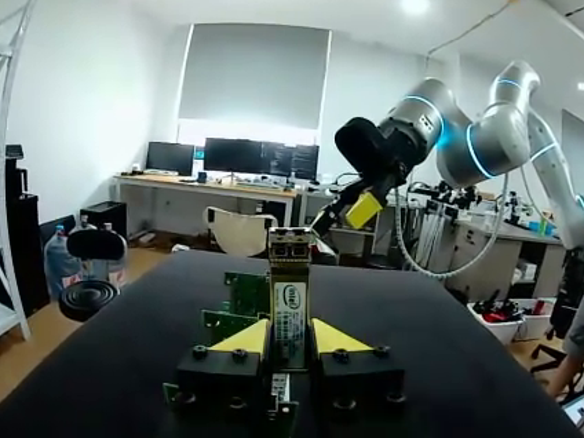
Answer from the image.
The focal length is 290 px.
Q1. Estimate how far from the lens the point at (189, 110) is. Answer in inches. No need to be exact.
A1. Looks like 119 inches.

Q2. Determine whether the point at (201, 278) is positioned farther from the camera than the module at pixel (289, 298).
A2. Yes.

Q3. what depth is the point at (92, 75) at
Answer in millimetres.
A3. It's about 1846 millimetres away.

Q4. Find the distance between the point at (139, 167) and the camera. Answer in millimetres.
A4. 2919 millimetres, roughly.

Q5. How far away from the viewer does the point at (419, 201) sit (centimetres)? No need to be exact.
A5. 259 centimetres, roughly.

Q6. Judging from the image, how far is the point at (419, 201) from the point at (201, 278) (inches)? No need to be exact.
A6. Best guess: 98 inches.

